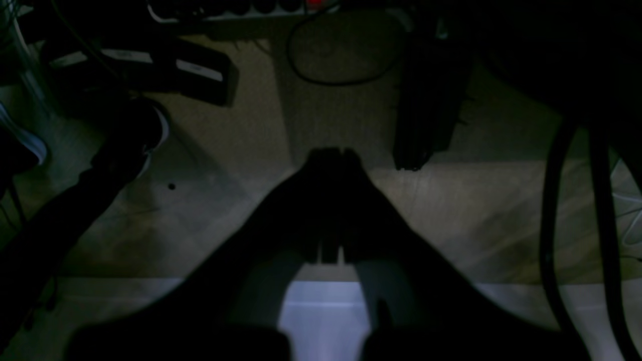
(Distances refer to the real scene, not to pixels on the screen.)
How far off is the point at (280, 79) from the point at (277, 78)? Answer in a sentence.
Between the point at (277, 78) and the point at (280, 79), the distance is 0.1 inches.
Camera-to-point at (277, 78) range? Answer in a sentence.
The point at (277, 78) is at a depth of 10.0 inches.
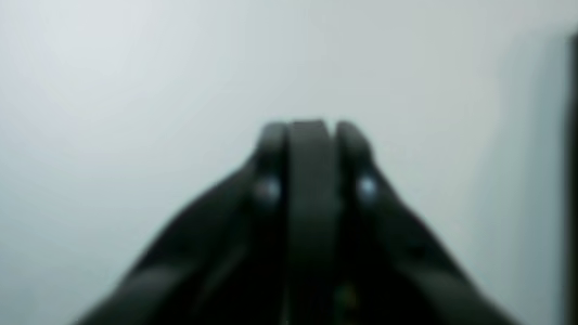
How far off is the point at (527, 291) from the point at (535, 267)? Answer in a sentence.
Between the point at (535, 267) and the point at (527, 291), the distance is 0.3 inches.
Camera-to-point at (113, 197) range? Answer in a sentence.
The point at (113, 197) is at a depth of 5.3 inches.
